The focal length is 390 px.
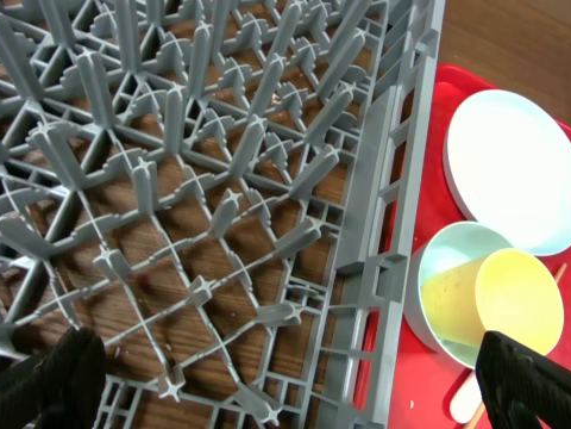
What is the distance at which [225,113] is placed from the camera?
32.7 centimetres

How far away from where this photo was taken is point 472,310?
25.8cm

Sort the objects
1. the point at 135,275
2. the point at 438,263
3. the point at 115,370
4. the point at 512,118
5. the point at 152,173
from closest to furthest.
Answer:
the point at 152,173 < the point at 115,370 < the point at 135,275 < the point at 438,263 < the point at 512,118

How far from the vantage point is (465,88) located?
42.8 centimetres

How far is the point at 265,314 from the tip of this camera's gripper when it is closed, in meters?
0.172

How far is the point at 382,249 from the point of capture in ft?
0.954

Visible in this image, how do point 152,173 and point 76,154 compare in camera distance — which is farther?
point 76,154

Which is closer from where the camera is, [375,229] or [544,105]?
[375,229]

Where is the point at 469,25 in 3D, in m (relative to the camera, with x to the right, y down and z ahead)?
(0.228, -0.234, 0.472)

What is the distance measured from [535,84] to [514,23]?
0.091 metres

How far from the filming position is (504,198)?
40.0 centimetres

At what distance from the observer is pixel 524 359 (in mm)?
76

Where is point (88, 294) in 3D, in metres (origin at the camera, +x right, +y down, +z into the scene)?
(-0.131, 0.054, 0.258)

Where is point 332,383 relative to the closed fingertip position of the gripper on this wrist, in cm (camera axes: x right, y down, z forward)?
(3.3, 8.6, 17.9)

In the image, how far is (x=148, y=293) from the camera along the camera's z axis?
0.913ft

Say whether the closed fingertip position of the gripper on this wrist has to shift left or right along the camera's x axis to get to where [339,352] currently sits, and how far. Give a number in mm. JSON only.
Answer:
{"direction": "right", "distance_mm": 36}

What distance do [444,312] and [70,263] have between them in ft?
0.889

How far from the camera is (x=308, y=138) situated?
332 mm

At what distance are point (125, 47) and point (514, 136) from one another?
1.323 ft

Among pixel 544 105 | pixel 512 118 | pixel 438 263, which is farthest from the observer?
pixel 544 105

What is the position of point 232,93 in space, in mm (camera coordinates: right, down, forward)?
(-46, -104, 333)

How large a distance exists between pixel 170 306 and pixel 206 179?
96 mm

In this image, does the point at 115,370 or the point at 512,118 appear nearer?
the point at 115,370

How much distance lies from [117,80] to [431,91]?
0.791ft

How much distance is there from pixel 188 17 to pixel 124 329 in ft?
0.875

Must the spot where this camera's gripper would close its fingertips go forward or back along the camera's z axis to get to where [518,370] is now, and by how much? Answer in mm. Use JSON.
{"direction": "back", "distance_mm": 18}

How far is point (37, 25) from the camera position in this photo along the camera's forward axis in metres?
0.302
